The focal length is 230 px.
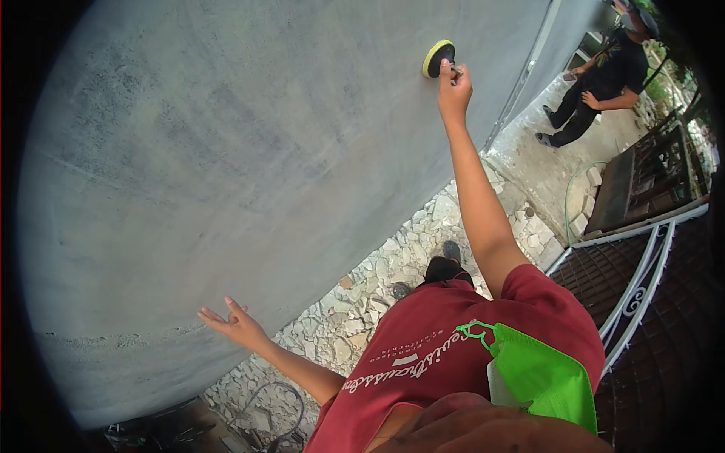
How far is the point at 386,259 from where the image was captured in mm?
1563

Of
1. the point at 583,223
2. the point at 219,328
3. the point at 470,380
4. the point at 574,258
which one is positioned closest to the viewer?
the point at 470,380

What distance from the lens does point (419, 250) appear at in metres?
1.57

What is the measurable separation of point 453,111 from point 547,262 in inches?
65.47

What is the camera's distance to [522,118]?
63.37 inches

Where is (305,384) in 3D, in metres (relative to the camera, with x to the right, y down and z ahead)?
(-0.141, 0.334, 0.386)

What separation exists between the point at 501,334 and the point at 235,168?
37.6 centimetres

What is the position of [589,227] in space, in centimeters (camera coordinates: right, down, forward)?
(173.3, 2.9, 123.6)

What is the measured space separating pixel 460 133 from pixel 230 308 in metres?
0.57

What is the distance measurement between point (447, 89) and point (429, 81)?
69 millimetres

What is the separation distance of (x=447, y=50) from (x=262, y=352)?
0.70 meters

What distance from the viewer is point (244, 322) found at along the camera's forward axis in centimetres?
38.0

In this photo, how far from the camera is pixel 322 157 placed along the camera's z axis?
0.41m

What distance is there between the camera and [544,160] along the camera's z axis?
1.46 meters

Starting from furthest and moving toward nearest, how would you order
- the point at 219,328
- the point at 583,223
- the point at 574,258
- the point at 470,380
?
1. the point at 583,223
2. the point at 574,258
3. the point at 219,328
4. the point at 470,380

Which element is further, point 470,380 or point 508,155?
point 508,155

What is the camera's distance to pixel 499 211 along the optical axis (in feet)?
1.32

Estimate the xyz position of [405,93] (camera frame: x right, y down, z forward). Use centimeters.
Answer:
(6.7, -26.5, 41.2)

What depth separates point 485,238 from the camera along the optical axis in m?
0.40

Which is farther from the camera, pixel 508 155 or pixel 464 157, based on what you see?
pixel 508 155

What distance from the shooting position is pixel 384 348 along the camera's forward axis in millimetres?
336

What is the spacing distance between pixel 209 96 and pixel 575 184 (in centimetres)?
231.4

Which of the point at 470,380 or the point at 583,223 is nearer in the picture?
the point at 470,380
